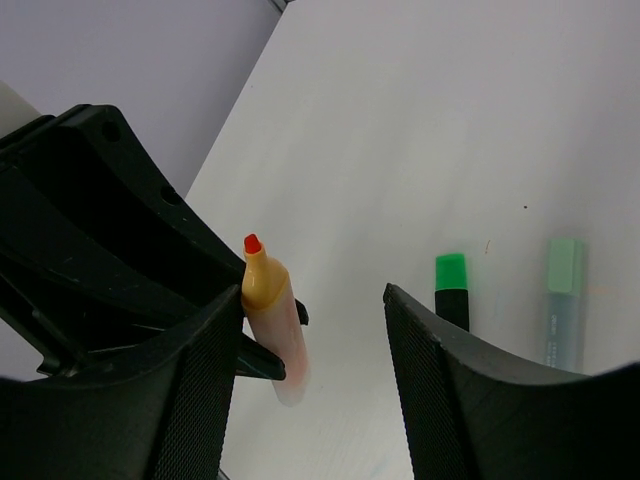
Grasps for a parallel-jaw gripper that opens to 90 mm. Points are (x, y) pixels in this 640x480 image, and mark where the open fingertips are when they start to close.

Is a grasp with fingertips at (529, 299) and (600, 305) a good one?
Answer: Yes

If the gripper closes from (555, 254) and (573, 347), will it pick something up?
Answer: No

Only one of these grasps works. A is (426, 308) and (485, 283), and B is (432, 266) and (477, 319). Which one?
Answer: A

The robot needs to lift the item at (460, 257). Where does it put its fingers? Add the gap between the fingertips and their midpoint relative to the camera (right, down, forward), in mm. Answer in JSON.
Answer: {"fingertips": [[426, 292], [483, 287]], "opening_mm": 48, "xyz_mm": [116, 42, 332]}

